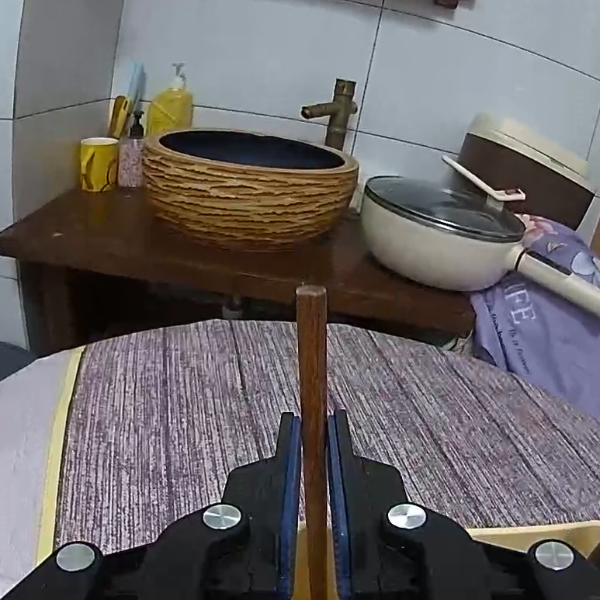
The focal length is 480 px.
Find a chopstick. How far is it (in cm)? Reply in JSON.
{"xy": [310, 296], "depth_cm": 10.9}
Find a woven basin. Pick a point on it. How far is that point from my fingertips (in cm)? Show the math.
Where the fingertips would meet: at (315, 426), depth ≈ 13.1 cm
Woven basin: at (232, 188), depth ≈ 66.2 cm
Ahead = object depth - fingertip depth = 66.2 - 13.1 = 53.1 cm
Right of the fingertips ≈ -12.0 cm
Down from the fingertips ≈ -19.8 cm
Total distance = √(ahead² + right² + down²) = √(53.1² + (-12.0)² + (-19.8)²) = 57.9 cm
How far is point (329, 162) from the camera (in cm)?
90.8
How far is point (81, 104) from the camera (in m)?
0.85
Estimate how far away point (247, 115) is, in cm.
101.8
